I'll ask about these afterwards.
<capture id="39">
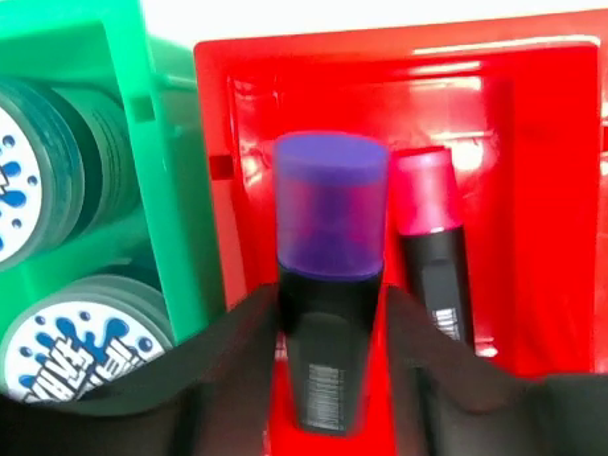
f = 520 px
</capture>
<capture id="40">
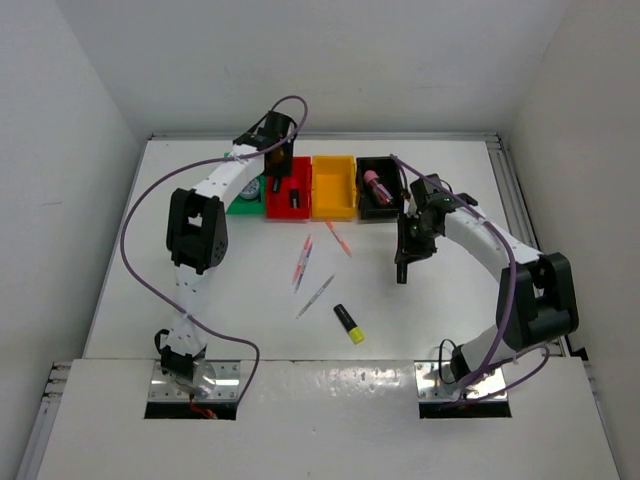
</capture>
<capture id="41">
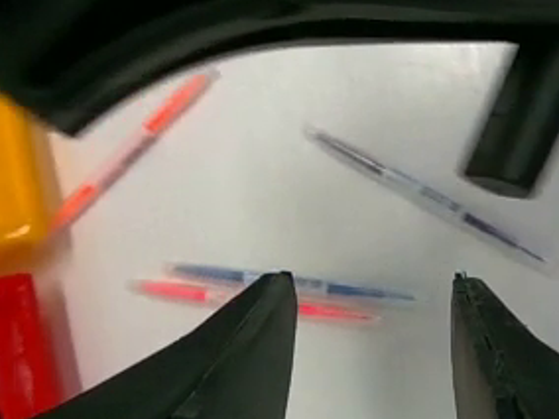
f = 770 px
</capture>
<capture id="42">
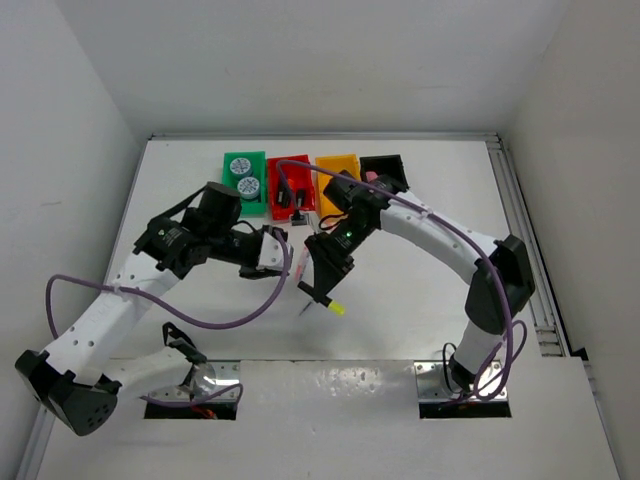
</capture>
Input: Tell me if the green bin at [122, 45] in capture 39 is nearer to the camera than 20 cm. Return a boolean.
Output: True
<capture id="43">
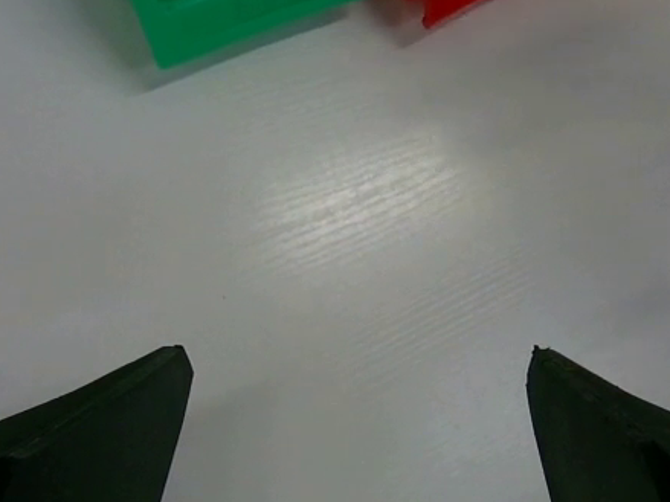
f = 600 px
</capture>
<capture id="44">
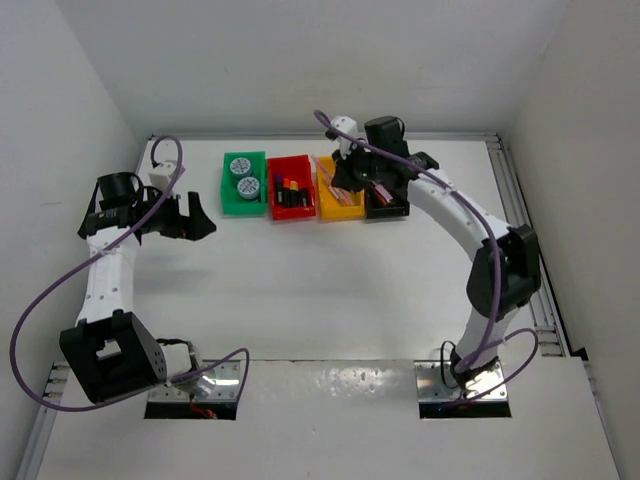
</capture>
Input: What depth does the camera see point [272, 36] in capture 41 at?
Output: ~16.1 cm
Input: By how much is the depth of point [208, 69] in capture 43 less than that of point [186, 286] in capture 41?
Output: 12.4 cm
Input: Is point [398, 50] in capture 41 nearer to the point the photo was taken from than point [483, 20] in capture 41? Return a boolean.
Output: False
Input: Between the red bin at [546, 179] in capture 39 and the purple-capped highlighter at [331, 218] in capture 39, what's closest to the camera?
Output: The purple-capped highlighter
